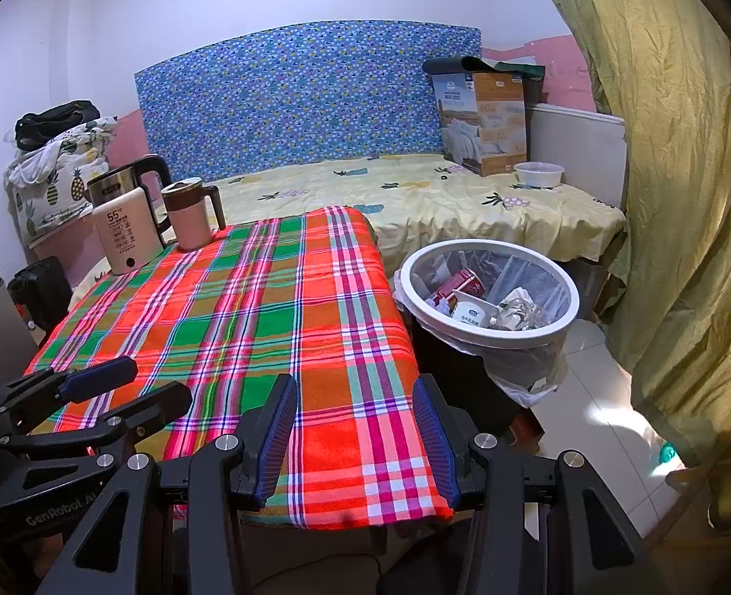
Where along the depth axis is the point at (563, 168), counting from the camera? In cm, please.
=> 107.6 cm
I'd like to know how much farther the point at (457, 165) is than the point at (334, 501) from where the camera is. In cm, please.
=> 122.2 cm
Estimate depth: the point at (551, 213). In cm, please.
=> 79.4 cm
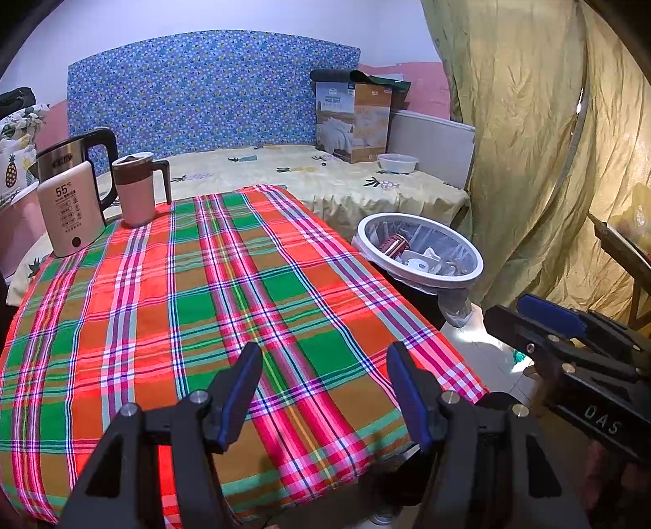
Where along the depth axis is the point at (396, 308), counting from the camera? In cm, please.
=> 28.2 cm
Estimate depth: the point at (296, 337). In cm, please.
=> 23.2 cm
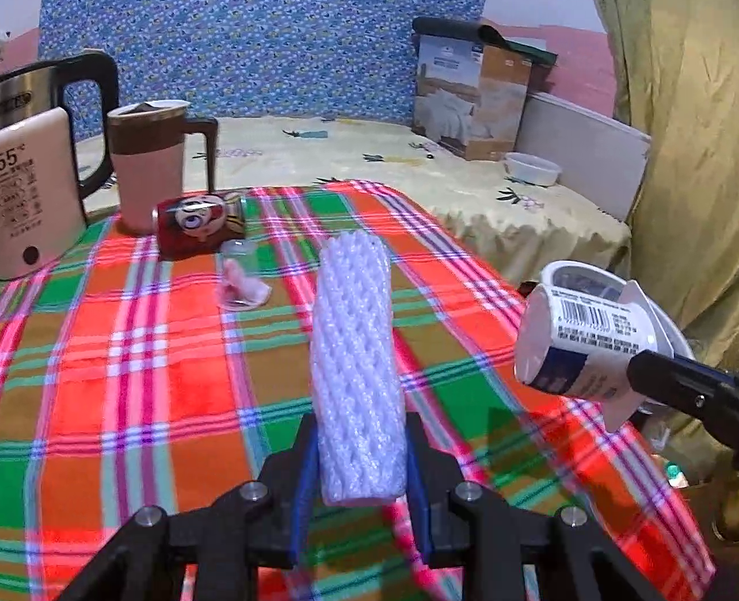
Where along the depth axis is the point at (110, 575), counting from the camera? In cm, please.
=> 3.9 cm
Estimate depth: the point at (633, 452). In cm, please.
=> 18.8 cm
